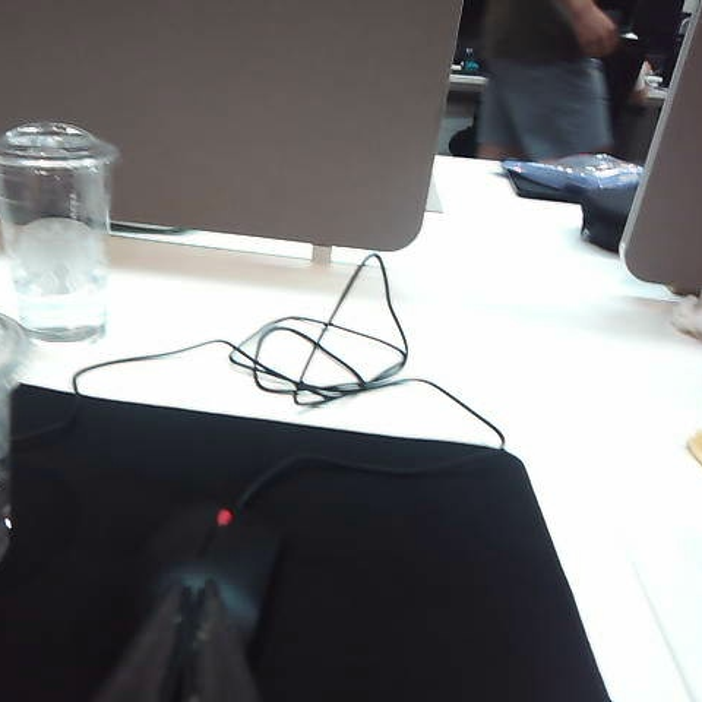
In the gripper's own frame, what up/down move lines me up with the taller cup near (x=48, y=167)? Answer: Down by 4.5 centimetres.
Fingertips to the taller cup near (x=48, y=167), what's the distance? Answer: Approx. 39.5 centimetres.
